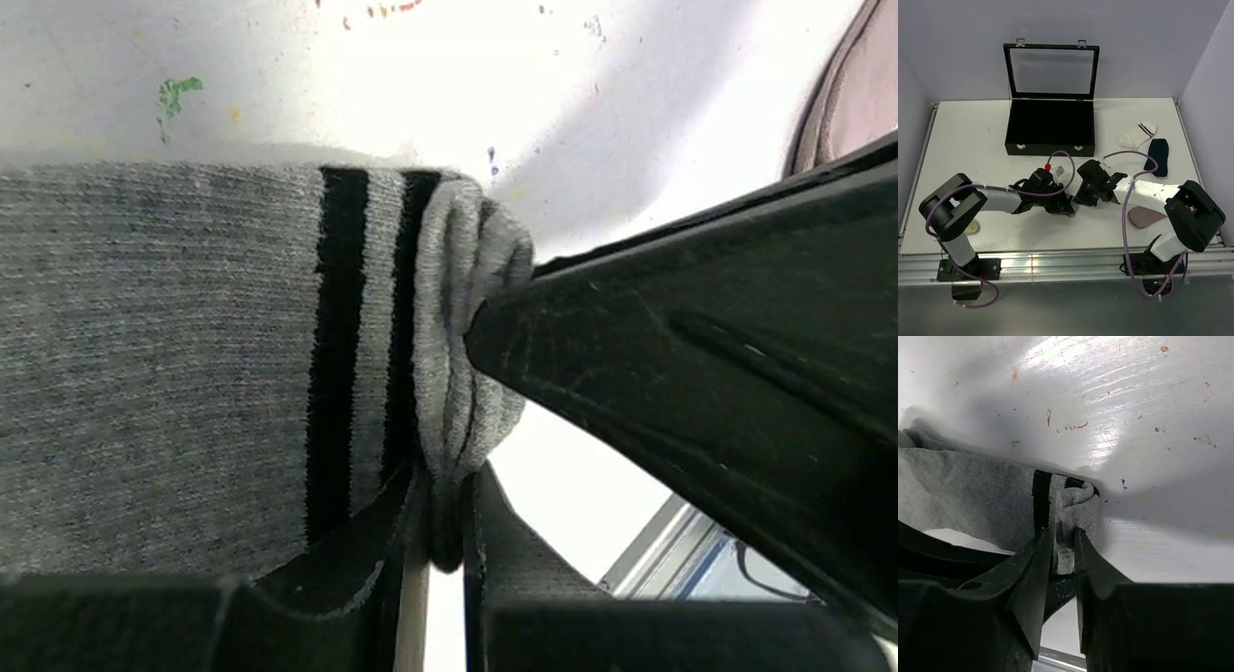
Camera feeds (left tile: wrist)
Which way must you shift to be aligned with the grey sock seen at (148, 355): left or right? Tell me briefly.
Left, judging by the image.
